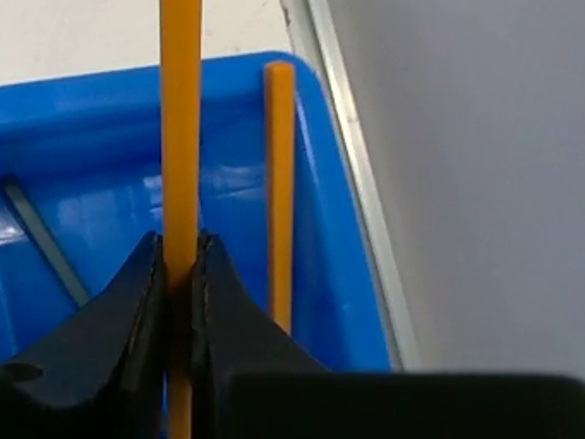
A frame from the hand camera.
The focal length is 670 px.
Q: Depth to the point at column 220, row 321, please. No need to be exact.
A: 9 cm
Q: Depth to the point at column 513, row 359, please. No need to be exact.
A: 30 cm
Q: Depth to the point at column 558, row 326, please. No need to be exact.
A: 28 cm
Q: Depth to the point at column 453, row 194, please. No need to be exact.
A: 31 cm
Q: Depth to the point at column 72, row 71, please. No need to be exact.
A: 24 cm
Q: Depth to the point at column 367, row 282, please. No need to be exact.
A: 19 cm
